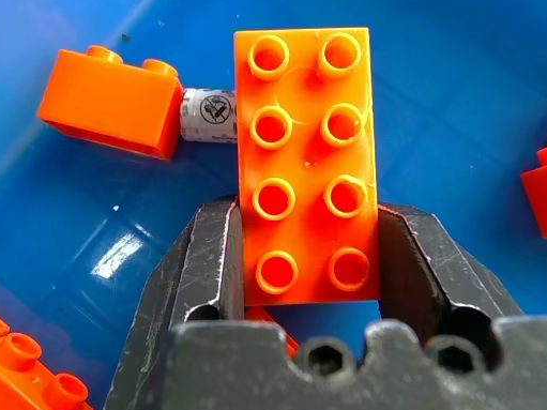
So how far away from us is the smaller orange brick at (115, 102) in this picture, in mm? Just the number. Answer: 112
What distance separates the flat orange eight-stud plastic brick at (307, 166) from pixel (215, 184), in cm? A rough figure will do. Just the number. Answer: 4
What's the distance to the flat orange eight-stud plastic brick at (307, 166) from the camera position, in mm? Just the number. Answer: 92
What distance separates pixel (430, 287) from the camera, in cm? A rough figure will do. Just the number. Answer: 7
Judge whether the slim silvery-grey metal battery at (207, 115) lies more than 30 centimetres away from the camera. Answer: No.
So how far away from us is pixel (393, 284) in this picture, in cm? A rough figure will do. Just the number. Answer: 8
